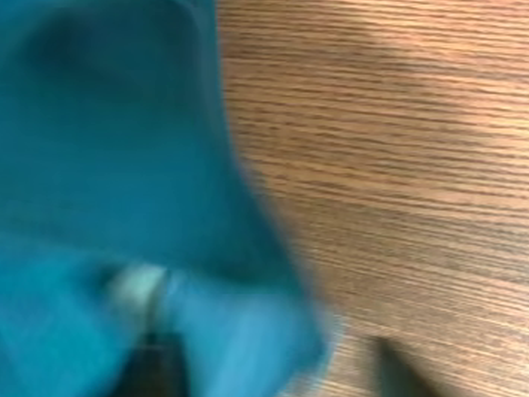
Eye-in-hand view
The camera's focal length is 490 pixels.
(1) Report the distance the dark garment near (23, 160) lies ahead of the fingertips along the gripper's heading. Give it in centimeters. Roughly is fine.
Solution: 10 centimeters
